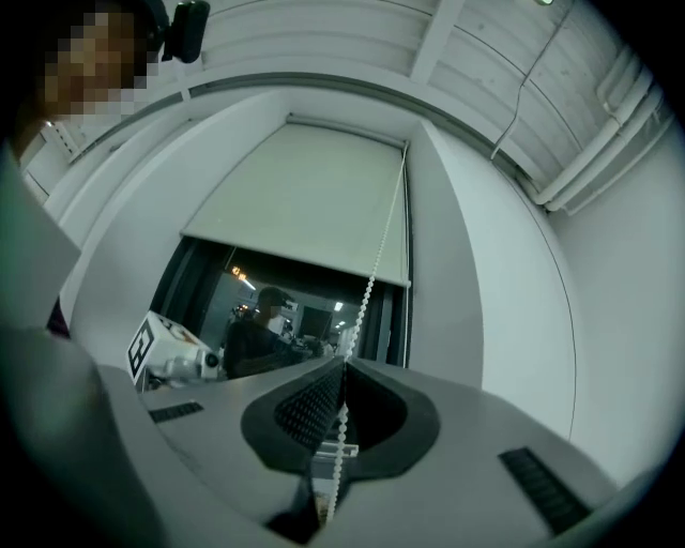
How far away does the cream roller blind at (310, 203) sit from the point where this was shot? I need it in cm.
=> 50.8 centimetres.
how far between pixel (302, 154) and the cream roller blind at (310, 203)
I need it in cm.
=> 32.5 centimetres.
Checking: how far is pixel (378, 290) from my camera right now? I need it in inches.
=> 19.9 inches.
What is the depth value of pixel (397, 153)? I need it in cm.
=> 78.2 centimetres.
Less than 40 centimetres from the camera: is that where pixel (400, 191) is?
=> No.
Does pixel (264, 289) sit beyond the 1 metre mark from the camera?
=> No.
